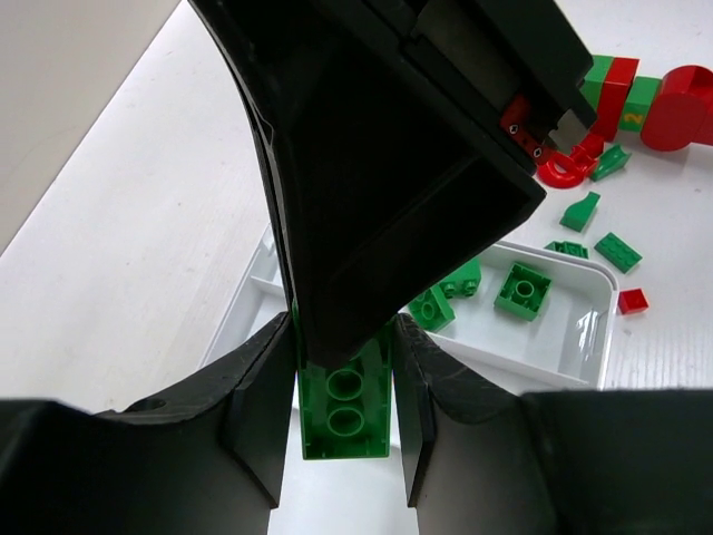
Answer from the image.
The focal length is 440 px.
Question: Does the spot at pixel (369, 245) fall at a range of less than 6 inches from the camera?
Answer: yes

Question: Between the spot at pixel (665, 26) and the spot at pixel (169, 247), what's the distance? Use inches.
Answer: 21.8

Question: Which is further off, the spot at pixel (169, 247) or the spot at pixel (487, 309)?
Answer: spot at pixel (169, 247)

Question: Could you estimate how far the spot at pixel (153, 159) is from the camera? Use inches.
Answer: 18.4

